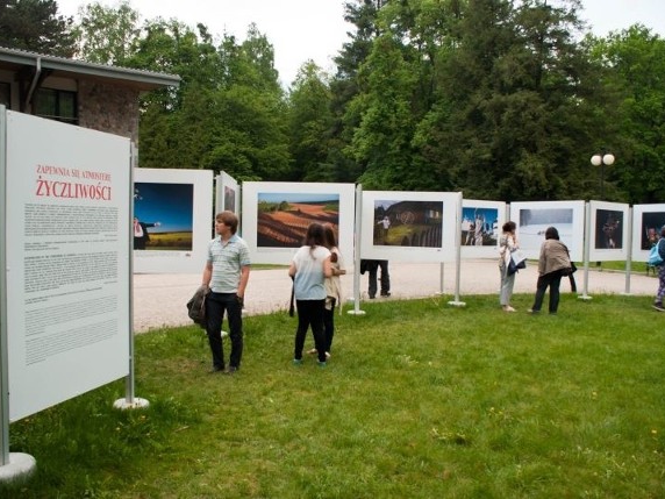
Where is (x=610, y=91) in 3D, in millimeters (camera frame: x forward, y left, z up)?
(37781, -16591, 9423)

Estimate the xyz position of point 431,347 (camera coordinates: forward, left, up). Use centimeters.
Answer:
(897, -141, -139)

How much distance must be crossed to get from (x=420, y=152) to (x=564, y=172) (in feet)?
34.8

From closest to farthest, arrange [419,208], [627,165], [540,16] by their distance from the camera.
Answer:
1. [419,208]
2. [540,16]
3. [627,165]

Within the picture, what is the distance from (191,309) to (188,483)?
3459mm

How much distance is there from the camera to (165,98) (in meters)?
50.4

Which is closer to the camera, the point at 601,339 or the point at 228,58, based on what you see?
the point at 601,339

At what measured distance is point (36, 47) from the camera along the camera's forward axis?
41.4 metres

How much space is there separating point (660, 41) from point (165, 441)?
172 feet

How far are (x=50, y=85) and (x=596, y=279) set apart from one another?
871 inches

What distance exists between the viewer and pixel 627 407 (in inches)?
245

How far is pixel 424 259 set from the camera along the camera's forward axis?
41.7 feet

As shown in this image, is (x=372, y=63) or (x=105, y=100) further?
(x=372, y=63)

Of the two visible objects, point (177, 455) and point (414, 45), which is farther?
point (414, 45)

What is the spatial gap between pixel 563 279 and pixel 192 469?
1816 cm

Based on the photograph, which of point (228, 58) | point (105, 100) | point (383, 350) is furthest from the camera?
point (228, 58)

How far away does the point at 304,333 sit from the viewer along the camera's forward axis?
309 inches

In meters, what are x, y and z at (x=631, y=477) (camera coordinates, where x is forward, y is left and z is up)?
(4.62, -2.18, -1.66)

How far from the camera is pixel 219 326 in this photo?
7347mm

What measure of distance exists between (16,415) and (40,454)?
634mm

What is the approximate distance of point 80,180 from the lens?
4.83 m

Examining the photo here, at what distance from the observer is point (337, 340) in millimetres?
9532

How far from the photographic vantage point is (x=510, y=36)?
1507 inches
